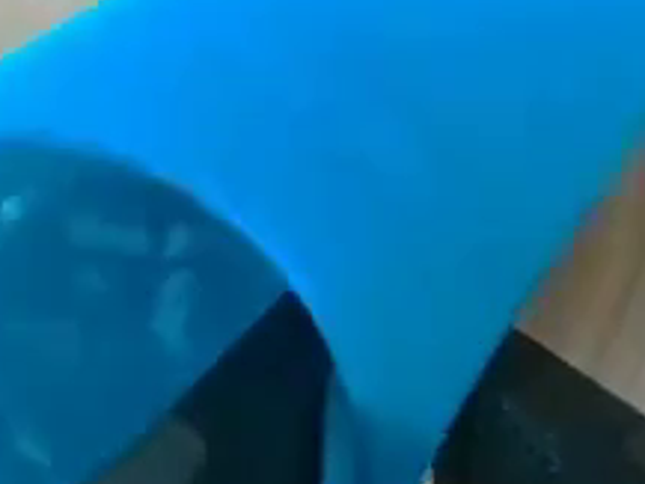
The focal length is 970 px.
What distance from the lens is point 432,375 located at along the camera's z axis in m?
0.087

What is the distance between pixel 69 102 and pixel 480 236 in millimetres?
38

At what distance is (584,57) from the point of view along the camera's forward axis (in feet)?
0.286

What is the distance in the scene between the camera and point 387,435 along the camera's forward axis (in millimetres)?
88

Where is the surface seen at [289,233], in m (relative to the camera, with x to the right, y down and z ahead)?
(-0.003, -0.001, 0.083)

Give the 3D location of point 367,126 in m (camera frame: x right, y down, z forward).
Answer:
(0.004, -0.010, 0.083)

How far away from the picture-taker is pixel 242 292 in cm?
11.6

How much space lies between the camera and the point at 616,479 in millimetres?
66

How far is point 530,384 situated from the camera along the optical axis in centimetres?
8.2

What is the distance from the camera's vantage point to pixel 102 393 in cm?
12.2

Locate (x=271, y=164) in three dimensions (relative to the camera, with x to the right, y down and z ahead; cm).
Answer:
(-0.4, -0.7, 8.3)

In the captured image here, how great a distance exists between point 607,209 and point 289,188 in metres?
0.048

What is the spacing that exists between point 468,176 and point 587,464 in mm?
28

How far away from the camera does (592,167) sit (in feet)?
0.291

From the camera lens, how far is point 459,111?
0.277ft
